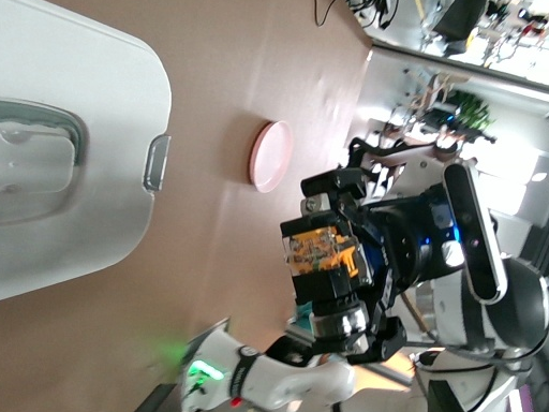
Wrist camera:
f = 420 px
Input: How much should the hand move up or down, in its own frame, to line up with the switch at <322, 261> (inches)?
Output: 1.4 inches up
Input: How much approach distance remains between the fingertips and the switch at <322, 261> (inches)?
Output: 4.0 inches
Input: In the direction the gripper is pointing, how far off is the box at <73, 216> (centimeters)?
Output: 23.4 centimeters
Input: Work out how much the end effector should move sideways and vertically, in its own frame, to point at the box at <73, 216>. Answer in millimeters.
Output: 238 millimeters to the left, 56 millimeters up
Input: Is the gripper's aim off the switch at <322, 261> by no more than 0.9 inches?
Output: No
